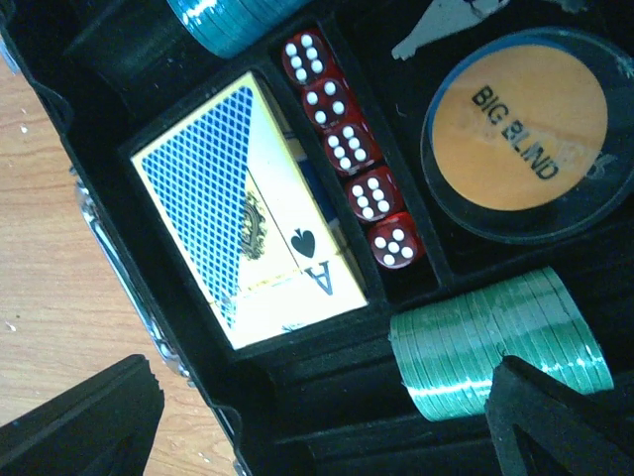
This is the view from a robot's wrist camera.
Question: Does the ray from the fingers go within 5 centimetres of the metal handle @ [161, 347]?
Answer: no

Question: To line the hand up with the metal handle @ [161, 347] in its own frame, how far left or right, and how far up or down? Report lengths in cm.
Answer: Shift 8.5 centimetres to the left and 7.0 centimetres down.

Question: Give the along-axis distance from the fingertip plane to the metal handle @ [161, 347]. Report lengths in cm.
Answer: 8.6 centimetres ahead.

